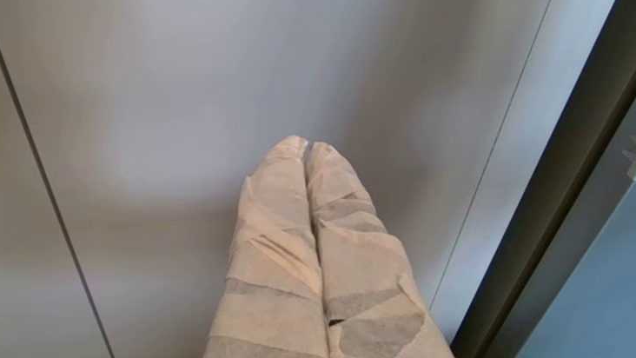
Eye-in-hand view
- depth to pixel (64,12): 37.7 centimeters.
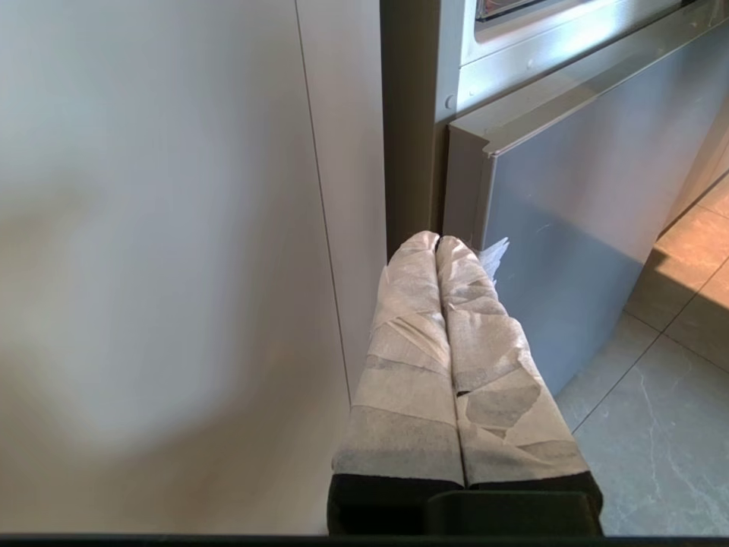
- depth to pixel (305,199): 37.0 centimeters.
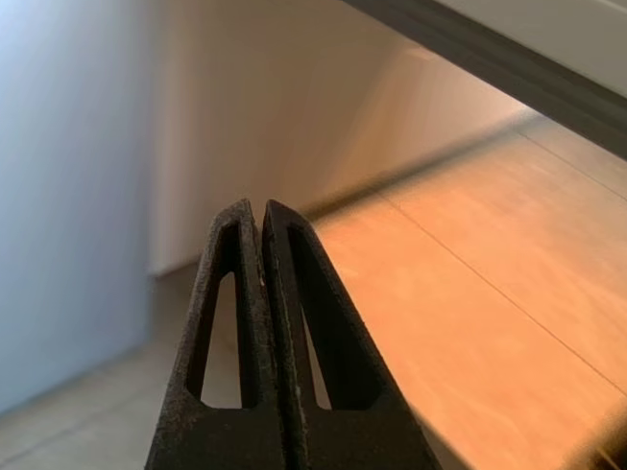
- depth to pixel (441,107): 141.1 centimeters.
